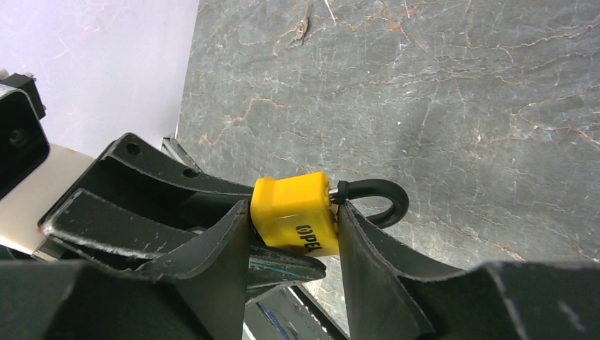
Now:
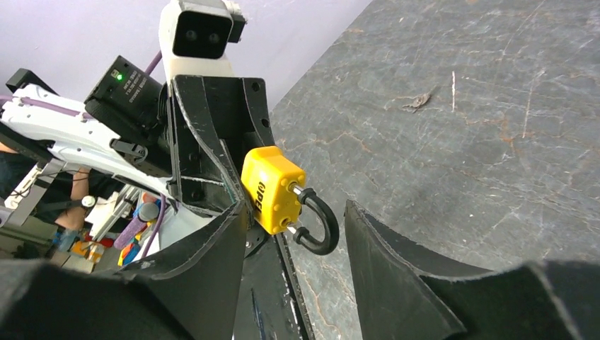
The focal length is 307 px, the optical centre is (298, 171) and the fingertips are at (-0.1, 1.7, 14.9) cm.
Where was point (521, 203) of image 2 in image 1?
[436, 87]
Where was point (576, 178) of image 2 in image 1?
[472, 35]
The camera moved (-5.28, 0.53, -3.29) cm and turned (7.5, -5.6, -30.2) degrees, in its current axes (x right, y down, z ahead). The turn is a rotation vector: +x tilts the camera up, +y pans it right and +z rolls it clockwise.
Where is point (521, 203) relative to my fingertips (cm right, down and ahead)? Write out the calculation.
Match in image 1: (436, 87)
Lens distortion: small
Corrected for the turn = (436, 87) rotated by (-7.5, 5.6, 30.2) degrees = (485, 215)
Parallax in x = 485 - 521 = -36 px
Pixels from centre = 485 - 298 = 187 px
Depth = (focal length * move right - pixels from centre * move ahead) / parallax = (307 * (-5.28) - 187 * (-3.29)) / (-36) = (-1620.96 - (-615.23)) / (-36) = -1005.73 / (-36) = 27.9 cm
Right of the camera: about 20.5 cm
Down from the camera: about 3.0 cm
Offset = (right, down, depth) - fingertips = (20.5, 3.0, 27.9) - (-0.1, 1.7, 14.9) = (20.6, 1.3, 13.0) cm
If I closed now, would that point be between the fingertips? no
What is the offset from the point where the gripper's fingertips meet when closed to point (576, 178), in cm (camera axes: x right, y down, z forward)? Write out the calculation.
Match in image 1: (472, 35)
Lens distortion: small
Corrected for the turn = (472, 35) rotated by (-7.5, 5.6, 30.2) degrees = (545, 187)
Parallax in x = 545 - 576 = -31 px
Pixels from centre = 545 - 298 = 247 px
Depth = (focal length * move right - pixels from centre * move ahead) / parallax = (307 * (-5.28) - 247 * (-3.29)) / (-31) = (-1620.96 - (-812.63)) / (-31) = -808.33 / (-31) = 26.1 cm
Right of the camera: about 24.0 cm
Down from the camera: about 0.6 cm
Offset = (right, down, depth) - fingertips = (24.0, 0.6, 26.1) - (-0.1, 1.7, 14.9) = (24.1, -1.1, 11.2) cm
If I closed now, would that point be between the fingertips? no
